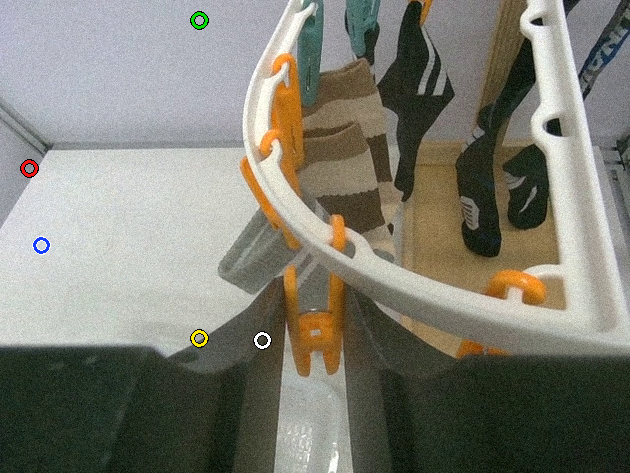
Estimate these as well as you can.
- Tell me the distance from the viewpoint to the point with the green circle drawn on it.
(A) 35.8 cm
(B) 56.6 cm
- (B) 56.6 cm
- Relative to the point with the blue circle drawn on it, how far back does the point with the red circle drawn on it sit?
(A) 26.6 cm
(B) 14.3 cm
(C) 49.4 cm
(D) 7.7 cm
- (B) 14.3 cm
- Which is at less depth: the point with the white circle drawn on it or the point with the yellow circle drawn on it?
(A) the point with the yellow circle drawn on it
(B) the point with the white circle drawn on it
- (B) the point with the white circle drawn on it
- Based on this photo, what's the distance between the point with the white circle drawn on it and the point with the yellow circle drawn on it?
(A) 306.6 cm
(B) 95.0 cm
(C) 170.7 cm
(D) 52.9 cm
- (D) 52.9 cm
